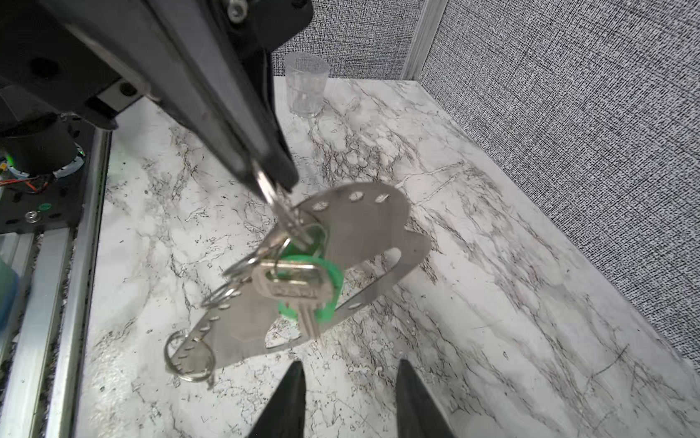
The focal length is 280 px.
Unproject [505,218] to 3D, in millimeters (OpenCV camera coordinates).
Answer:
(286, -1, 511)

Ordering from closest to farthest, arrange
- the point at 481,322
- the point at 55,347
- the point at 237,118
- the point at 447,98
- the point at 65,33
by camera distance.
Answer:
the point at 237,118
the point at 65,33
the point at 55,347
the point at 481,322
the point at 447,98

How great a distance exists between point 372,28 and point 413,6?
4.94 inches

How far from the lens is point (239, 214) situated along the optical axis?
388 millimetres

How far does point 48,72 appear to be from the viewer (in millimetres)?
90

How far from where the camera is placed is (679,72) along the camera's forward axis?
39.5 cm

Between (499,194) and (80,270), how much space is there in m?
0.645

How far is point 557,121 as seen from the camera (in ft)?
1.782

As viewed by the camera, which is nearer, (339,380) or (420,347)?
(339,380)

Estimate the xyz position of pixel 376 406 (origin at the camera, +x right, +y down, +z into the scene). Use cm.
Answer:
(2.7, 17.6, 28.1)

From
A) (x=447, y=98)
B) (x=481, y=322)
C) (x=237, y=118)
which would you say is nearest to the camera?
(x=237, y=118)

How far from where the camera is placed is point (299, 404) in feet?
0.259

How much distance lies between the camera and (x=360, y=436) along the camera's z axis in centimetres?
26.4

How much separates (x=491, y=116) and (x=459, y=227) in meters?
0.345

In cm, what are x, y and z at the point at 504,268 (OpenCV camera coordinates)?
(24.2, 7.3, 43.4)

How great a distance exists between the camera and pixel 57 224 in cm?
31.7

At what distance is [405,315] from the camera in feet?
1.145

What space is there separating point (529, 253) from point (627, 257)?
172mm

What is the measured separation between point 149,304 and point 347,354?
0.699ft

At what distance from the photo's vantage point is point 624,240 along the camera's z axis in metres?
0.475

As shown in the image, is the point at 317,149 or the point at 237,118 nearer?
the point at 237,118

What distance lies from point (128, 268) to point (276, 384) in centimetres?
20.3

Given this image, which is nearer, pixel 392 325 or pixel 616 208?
pixel 392 325
